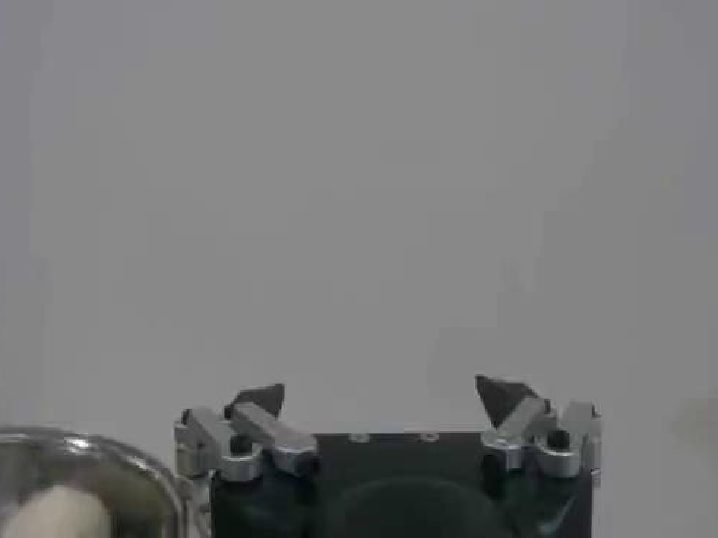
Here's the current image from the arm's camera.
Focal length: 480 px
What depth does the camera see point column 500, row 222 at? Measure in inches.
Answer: It's 19.0 in away.
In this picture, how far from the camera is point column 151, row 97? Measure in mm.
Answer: About 655 mm from the camera.
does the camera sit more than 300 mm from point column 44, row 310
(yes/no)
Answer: yes
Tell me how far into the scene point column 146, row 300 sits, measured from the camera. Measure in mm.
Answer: That's 671 mm.
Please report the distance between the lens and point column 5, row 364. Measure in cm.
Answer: It's roughly 78.4 cm from the lens.
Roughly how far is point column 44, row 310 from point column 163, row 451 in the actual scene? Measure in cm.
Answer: Roughly 30.5 cm in a straight line.
